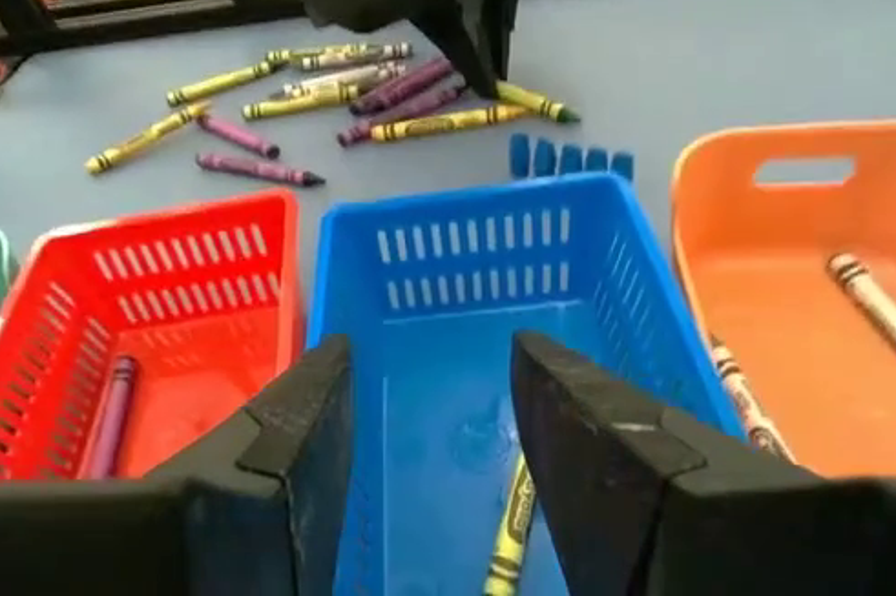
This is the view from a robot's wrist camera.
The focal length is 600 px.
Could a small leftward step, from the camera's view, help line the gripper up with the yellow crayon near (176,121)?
yes
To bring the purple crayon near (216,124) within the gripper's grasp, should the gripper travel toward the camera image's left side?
yes
